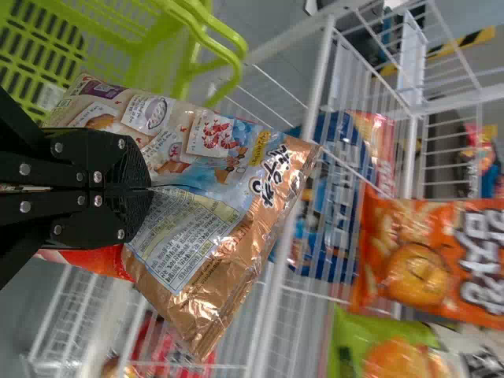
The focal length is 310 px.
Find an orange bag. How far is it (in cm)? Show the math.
Position in the image: (433, 255)
Edges: (428, 311), (439, 202)
Apparent size = sqrt((439 - 428)^2 + (311 - 202)^2) = 110 px
Physical size: about 12.8 cm
Distance from the camera = focal length * physical size / apparent size = 310 * 12.8 / 110 = 36.1 cm
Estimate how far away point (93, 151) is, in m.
0.135
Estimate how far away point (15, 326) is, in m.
0.904
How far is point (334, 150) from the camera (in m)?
0.478
